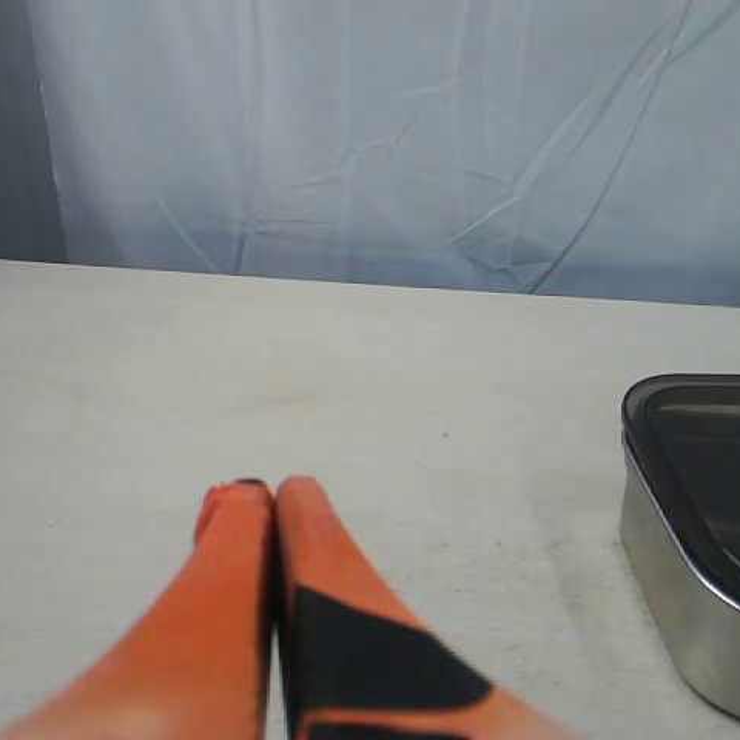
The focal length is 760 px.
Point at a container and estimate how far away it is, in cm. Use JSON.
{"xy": [689, 523], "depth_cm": 32.0}
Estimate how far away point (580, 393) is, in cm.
54.3
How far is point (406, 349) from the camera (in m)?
0.593
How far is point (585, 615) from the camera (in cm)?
36.3
